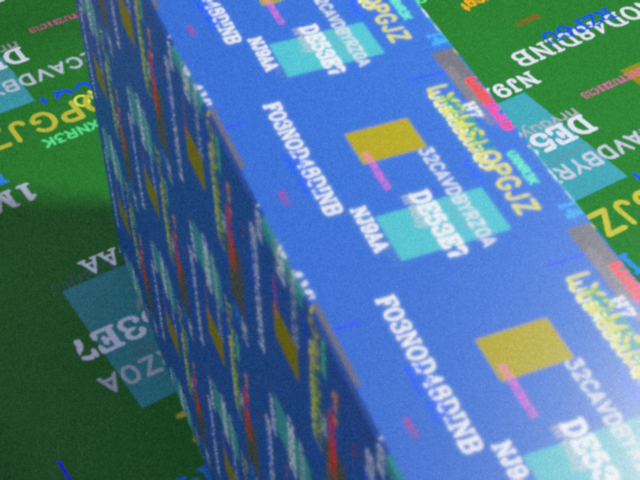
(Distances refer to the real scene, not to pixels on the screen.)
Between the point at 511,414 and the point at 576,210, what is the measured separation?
2.18 inches

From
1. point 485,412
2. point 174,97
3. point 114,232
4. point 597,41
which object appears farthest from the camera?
point 597,41

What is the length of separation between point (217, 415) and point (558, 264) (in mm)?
175

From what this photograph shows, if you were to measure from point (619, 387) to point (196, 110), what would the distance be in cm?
12.1

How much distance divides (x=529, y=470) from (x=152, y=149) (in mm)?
195

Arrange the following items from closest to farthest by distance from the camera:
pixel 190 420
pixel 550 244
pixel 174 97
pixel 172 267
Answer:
pixel 550 244
pixel 174 97
pixel 172 267
pixel 190 420

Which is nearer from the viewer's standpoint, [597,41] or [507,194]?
[507,194]

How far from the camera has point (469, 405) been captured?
0.23 m

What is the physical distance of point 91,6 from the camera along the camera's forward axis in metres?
0.43

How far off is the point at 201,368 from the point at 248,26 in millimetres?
132

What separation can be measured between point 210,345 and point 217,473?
78mm

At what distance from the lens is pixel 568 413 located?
0.765ft

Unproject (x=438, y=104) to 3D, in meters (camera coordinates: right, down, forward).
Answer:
(0.026, -0.030, 0.297)

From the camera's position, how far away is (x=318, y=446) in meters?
0.28

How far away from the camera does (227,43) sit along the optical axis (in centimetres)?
31.5

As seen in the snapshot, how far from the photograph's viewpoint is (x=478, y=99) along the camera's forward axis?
298 millimetres

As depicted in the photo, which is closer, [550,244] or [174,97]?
[550,244]

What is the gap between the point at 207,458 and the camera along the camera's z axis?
1.510 ft

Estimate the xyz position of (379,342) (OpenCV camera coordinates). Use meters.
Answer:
(0.011, 0.019, 0.246)

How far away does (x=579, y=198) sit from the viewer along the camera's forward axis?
56.7cm

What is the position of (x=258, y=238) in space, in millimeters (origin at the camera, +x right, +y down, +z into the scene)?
(-13, 0, 280)

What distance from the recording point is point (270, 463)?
341mm

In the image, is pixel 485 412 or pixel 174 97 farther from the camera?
pixel 174 97
